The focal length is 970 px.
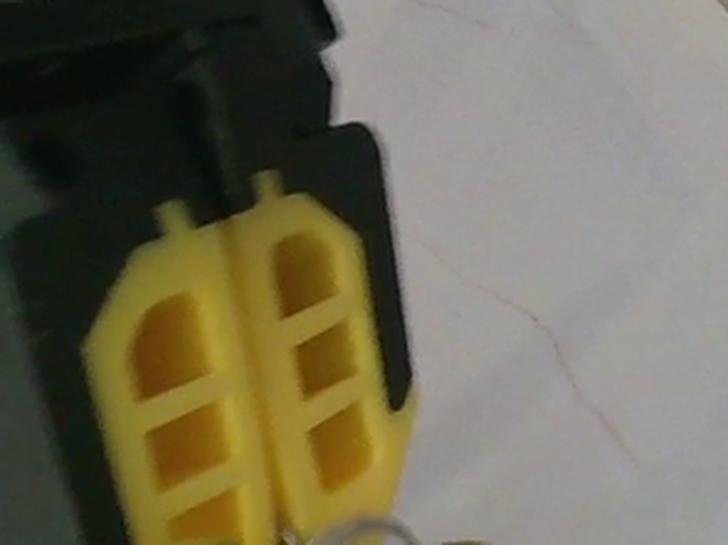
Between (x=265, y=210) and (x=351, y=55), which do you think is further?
(x=351, y=55)

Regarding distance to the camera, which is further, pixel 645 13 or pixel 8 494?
pixel 645 13

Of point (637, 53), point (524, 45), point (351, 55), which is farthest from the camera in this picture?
point (637, 53)

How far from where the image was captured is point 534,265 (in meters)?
0.42

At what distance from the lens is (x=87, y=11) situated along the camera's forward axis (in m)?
0.10

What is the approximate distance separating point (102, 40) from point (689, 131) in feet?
1.61

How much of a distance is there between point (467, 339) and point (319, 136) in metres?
0.26

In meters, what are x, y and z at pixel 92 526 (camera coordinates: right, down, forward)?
(-0.027, 0.025, 0.096)

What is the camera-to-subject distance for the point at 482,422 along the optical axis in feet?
1.14

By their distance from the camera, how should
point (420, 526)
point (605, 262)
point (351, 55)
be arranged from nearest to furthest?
point (420, 526) → point (605, 262) → point (351, 55)

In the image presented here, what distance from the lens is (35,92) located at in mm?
100

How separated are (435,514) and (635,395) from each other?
11.3cm

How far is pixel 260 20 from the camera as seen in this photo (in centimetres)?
11.2

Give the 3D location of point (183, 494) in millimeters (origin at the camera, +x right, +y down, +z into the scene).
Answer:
(-19, 24, 104)

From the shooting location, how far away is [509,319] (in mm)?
388

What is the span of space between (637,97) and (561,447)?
0.26 m

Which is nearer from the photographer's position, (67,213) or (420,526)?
(67,213)

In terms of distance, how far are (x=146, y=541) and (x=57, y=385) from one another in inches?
0.78

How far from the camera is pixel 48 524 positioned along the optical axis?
9.9 centimetres

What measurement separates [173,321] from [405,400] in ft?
0.12

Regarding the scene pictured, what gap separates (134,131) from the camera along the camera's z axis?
10.2 centimetres

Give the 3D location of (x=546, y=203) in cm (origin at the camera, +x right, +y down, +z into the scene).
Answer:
(8.3, -3.2, 44.7)

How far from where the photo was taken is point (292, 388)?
115 millimetres
